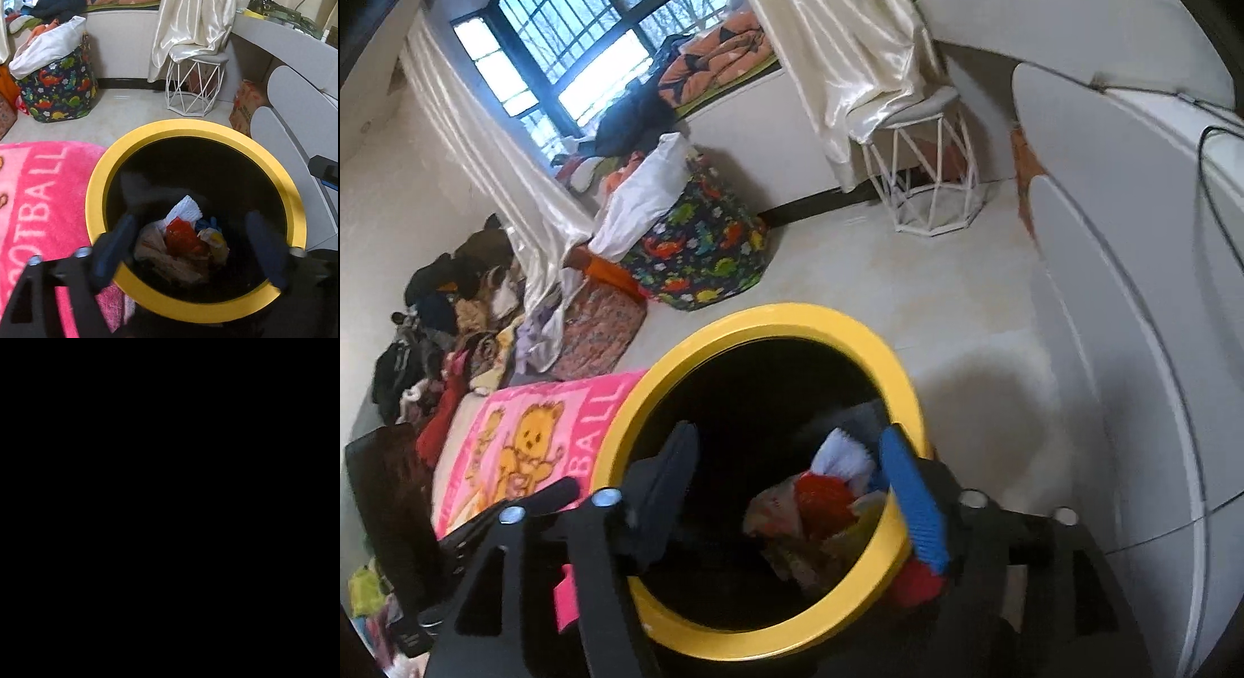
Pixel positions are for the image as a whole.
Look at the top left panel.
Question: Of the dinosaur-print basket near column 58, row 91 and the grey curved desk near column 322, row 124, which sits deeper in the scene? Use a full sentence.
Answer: Of the dinosaur-print basket near column 58, row 91 and the grey curved desk near column 322, row 124, the camera is farther from the dinosaur-print basket.

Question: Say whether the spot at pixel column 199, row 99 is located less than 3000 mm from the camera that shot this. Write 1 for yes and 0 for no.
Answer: 1

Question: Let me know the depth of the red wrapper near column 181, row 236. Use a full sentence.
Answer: In camera coordinates, the red wrapper near column 181, row 236 has a depth of 360 mm.

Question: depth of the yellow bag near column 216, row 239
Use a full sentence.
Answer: Along the camera's viewing axis, the yellow bag near column 216, row 239 is 348 mm out.

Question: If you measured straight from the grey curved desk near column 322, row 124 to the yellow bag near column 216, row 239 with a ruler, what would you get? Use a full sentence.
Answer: The distance separating the grey curved desk near column 322, row 124 and the yellow bag near column 216, row 239 is roughly 416 mm.

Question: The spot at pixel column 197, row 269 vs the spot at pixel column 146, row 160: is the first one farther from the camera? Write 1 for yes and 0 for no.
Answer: 1

